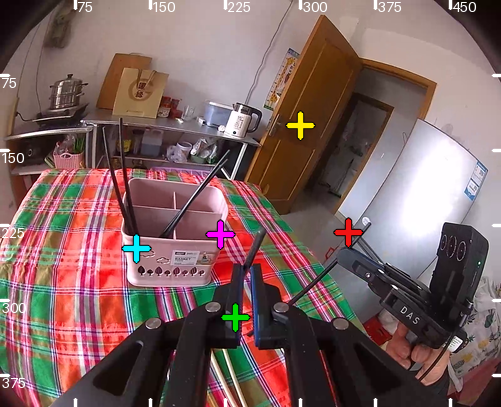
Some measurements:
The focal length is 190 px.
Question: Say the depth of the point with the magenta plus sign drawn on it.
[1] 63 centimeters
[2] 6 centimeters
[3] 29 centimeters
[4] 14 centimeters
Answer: [3] 29 centimeters

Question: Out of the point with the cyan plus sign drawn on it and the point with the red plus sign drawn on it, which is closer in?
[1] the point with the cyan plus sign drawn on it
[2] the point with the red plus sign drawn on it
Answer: [1] the point with the cyan plus sign drawn on it

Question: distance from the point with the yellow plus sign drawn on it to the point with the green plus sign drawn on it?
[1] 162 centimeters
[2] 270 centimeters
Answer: [1] 162 centimeters

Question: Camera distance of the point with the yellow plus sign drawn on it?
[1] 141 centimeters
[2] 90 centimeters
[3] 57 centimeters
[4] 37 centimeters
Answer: [1] 141 centimeters

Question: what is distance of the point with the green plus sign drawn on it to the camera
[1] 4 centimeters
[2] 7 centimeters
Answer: [2] 7 centimeters

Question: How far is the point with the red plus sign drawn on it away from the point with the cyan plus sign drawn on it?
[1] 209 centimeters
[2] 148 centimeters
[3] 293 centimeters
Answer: [3] 293 centimeters

